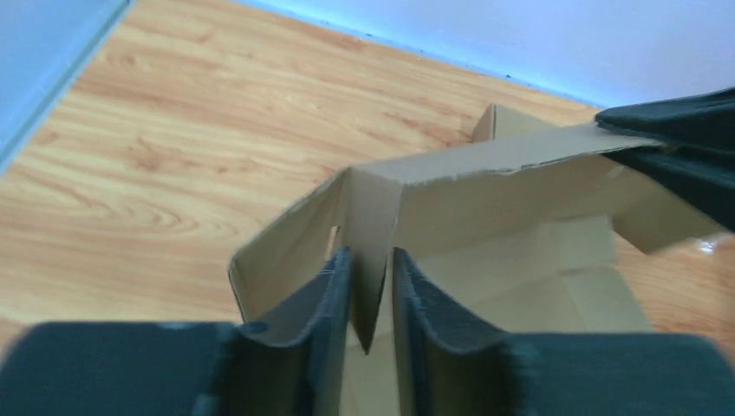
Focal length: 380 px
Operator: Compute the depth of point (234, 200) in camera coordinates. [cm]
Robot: 37.1 centimetres
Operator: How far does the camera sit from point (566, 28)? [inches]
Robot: 20.3 inches
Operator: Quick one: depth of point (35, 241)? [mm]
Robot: 312 millimetres
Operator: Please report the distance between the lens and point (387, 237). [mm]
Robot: 123 millimetres
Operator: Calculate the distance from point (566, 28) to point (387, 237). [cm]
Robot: 53.9 centimetres
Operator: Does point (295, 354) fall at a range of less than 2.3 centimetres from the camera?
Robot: no
